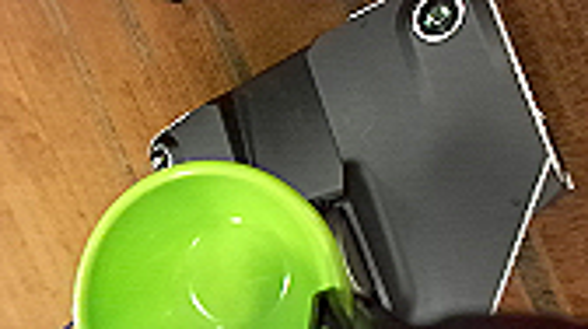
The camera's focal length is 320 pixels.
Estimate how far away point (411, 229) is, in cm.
41.1
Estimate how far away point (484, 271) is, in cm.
37.8
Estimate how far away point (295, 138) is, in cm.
52.5
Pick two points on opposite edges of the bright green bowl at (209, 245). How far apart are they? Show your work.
True span ≈ 11.1 cm
Edge pixels: (85, 245), (337, 245)
Span in the image = 337 − 85 = 252 px
